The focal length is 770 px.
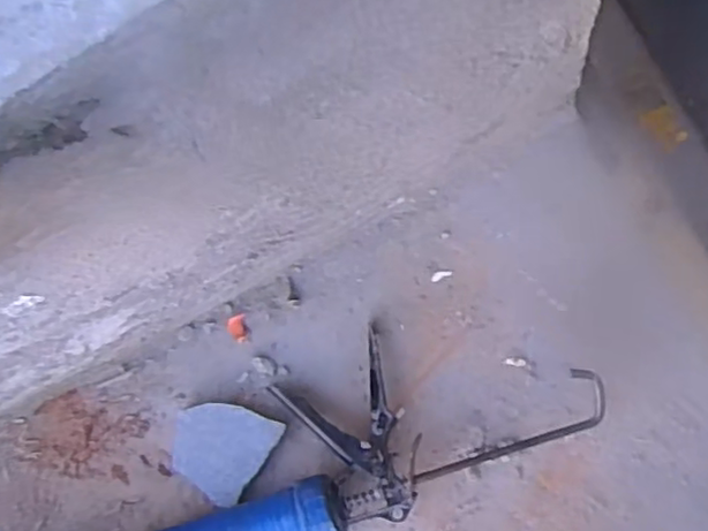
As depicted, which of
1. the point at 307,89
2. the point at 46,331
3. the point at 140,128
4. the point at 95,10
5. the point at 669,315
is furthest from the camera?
the point at 669,315

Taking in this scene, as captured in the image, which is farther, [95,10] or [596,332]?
[596,332]

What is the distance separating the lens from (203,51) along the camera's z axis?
1.225 feet

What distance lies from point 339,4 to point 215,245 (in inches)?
9.80

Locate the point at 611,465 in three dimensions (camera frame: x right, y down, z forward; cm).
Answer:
(22.4, 17.4, 63.9)

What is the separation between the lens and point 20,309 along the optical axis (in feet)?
1.728

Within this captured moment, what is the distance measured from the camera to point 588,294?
2.182 ft

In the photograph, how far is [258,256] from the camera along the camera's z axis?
0.655 m

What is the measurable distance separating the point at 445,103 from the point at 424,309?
19.8 cm

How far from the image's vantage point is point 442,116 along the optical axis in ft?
1.921

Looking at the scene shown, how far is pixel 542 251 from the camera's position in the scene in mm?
680

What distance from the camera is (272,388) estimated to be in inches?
27.44

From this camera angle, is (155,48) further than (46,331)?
No

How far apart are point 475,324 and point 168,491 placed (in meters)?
0.322

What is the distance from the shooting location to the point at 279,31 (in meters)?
0.394

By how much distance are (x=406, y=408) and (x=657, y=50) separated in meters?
0.639

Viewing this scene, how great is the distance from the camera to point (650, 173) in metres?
1.034

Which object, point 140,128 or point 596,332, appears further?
point 596,332

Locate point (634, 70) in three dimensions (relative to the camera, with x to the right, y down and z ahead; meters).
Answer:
(0.368, -0.248, 1.041)

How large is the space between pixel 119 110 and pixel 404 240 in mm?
363

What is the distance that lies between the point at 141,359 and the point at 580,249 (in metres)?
0.412

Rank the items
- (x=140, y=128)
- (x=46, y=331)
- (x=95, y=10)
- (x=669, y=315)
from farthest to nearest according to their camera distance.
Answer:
(x=669, y=315) → (x=46, y=331) → (x=140, y=128) → (x=95, y=10)

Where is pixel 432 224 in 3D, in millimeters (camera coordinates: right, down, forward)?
(73, -34, 705)
